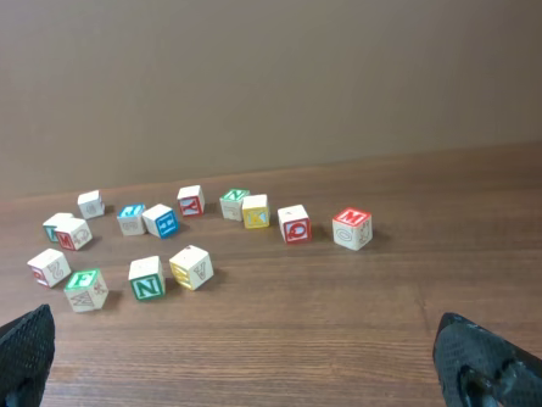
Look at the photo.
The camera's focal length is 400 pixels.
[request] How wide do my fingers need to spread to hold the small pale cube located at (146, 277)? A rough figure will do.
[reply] 3 cm
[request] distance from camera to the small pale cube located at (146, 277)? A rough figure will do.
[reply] 39 cm
